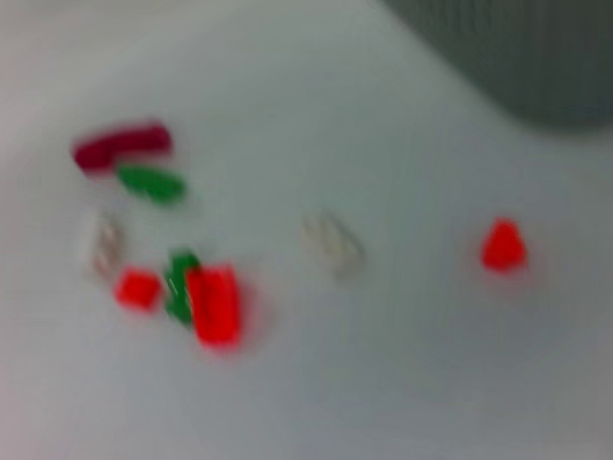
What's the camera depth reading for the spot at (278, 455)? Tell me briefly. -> Looking through the camera, the spot at (278, 455) is about 10.8 in away.
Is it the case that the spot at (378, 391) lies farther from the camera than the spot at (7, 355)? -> No
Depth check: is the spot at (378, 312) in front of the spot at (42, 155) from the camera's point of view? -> Yes
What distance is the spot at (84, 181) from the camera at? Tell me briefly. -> From the viewpoint of this photo, the spot at (84, 181) is 14.7 in away.
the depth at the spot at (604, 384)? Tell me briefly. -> The range from the camera to the spot at (604, 384) is 10.3 in.
